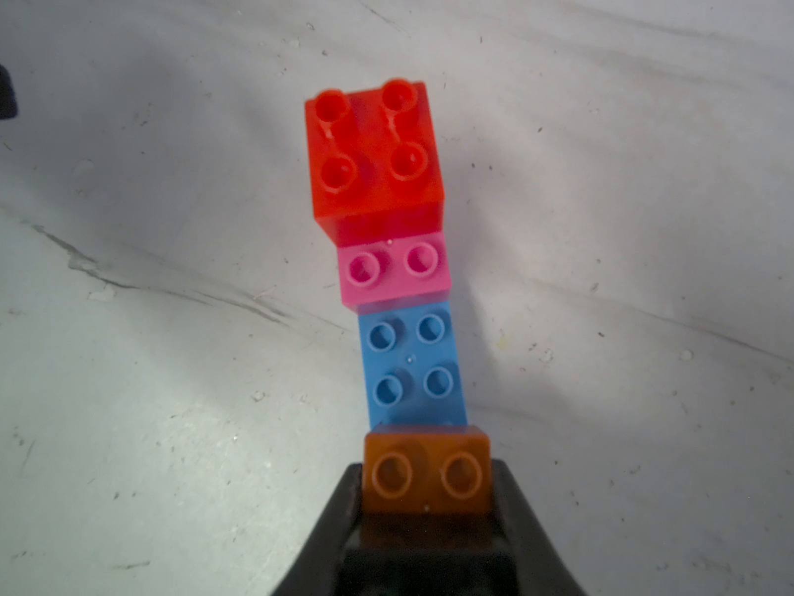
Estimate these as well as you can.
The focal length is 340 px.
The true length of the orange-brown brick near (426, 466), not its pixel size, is 3 centimetres.
